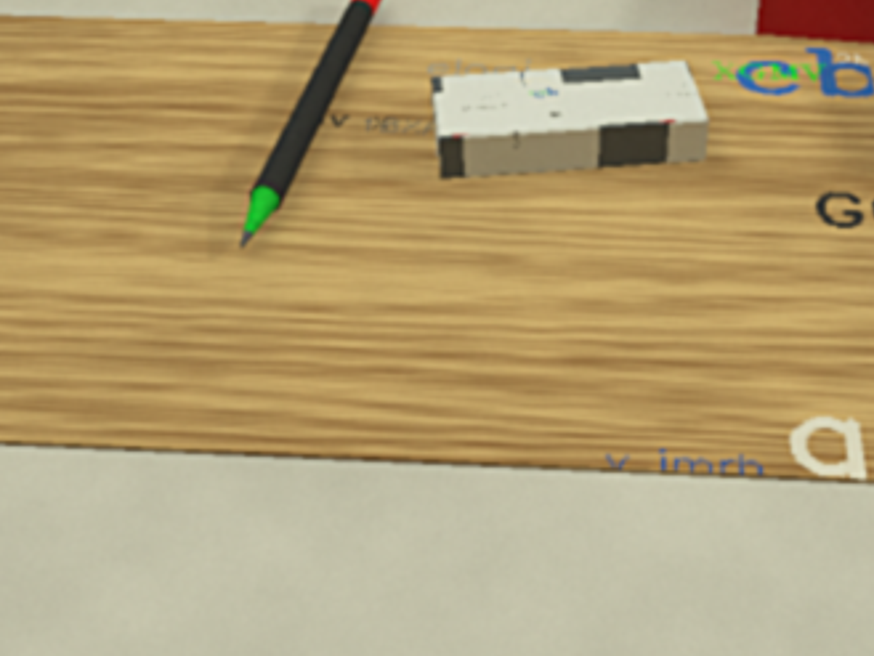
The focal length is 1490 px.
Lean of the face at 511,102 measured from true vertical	90 degrees
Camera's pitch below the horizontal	40 degrees
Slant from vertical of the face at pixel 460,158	0 degrees
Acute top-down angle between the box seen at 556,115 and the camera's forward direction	89 degrees
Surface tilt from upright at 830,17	0 degrees
